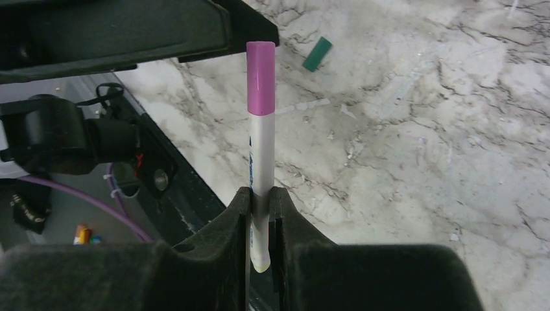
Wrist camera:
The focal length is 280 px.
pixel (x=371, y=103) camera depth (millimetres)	237
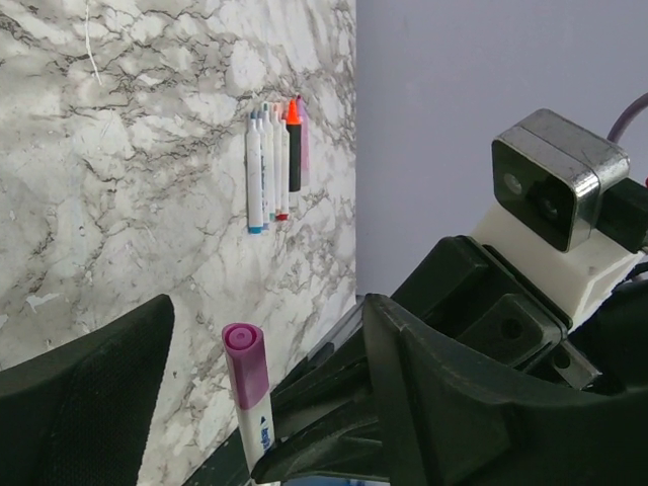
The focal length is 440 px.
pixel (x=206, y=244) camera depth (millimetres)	348
